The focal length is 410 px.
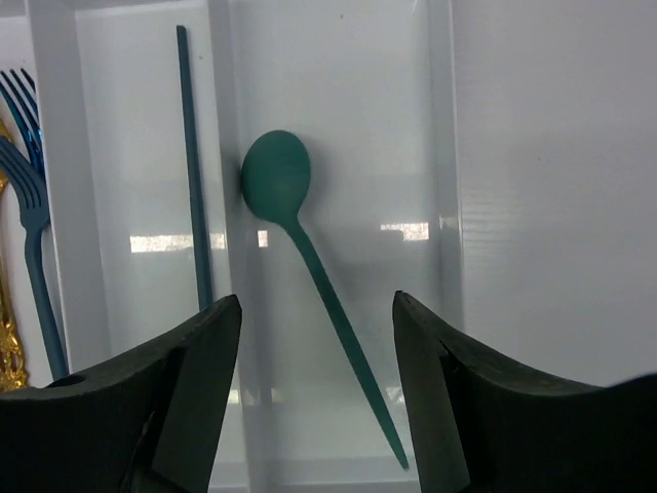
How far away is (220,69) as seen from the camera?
20.2 centimetres

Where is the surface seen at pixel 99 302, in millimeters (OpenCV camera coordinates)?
(-121, 28, 210)

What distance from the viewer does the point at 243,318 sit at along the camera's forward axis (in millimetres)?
210

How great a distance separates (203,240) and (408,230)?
4.12 inches

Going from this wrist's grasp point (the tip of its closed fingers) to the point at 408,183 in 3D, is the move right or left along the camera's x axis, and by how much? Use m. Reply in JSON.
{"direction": "right", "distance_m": 0.044}

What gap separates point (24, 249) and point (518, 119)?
10.43 inches

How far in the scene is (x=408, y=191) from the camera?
0.205m

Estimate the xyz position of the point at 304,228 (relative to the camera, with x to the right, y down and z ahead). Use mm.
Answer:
(-13, -11, 207)

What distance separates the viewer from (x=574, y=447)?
0.046 m

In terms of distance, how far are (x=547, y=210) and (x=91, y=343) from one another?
247mm

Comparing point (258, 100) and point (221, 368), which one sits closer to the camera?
point (221, 368)

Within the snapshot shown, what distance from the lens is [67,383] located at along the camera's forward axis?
0.072m

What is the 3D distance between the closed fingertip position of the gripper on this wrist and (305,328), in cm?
6.4

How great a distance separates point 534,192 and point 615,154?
0.147 ft

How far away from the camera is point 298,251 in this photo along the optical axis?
0.206 metres

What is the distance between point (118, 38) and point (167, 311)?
140 millimetres

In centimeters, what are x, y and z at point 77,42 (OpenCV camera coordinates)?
(-12.5, -10.2, 19.8)

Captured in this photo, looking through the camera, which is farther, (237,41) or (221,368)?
(237,41)

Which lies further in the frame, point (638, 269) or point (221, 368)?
point (638, 269)

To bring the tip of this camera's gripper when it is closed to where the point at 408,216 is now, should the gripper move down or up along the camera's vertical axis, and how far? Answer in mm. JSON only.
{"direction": "up", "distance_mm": 36}

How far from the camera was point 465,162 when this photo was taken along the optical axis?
0.204 m

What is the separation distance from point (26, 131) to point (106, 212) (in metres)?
0.055

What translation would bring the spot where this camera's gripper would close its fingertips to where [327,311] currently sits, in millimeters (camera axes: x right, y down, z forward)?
(4, 13, 59)

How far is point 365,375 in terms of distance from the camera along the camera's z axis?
211mm

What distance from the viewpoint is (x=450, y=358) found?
0.087 metres
